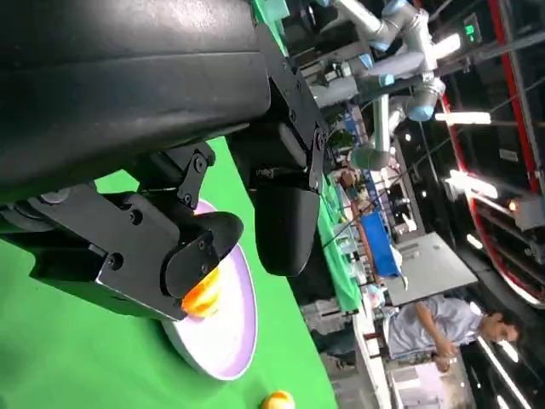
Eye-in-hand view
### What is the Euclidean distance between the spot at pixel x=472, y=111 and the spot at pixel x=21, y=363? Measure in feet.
21.2 ft

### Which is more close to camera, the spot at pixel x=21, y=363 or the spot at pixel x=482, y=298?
the spot at pixel x=21, y=363

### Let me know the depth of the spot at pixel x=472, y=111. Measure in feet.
17.9 ft

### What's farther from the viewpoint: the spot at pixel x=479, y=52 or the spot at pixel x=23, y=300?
the spot at pixel x=479, y=52

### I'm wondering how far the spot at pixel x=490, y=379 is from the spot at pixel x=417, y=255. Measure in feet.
14.4 ft

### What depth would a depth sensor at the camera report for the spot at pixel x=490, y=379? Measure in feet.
15.2 ft

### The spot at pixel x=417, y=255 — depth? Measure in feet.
5.4 ft

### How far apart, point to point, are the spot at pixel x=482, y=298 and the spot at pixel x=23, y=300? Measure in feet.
19.3 ft

